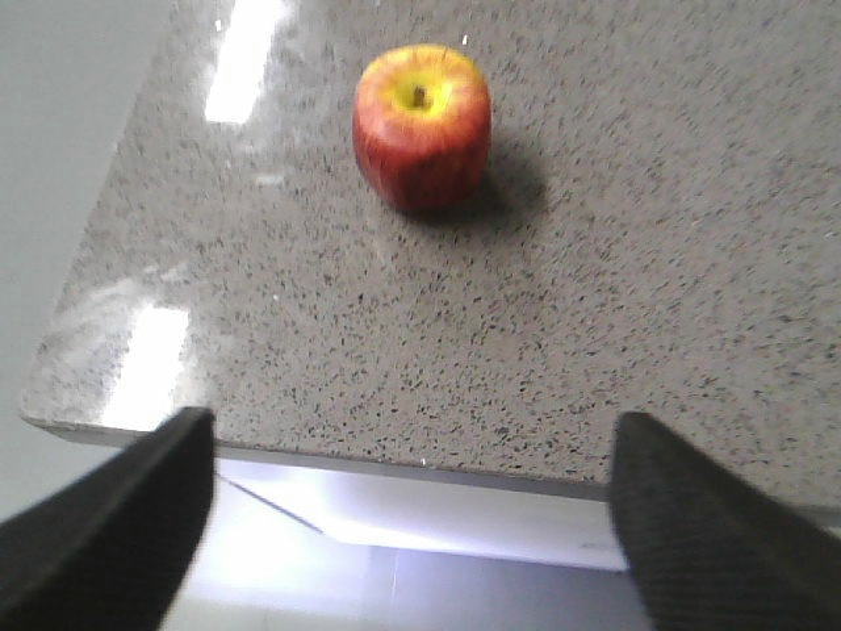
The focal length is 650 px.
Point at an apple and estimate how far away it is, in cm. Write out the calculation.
Pixel: (422, 104)
Endpoints: (421, 45), (421, 213)
Apparent size = 213 - 45 = 168 px
Real size ≈ 7.6 cm
Distance from the camera = focal length * real size / apparent size = 650 * 7.6 / 168 = 29.4 cm
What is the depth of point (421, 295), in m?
0.315
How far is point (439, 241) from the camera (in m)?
0.327
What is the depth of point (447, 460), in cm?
27.9
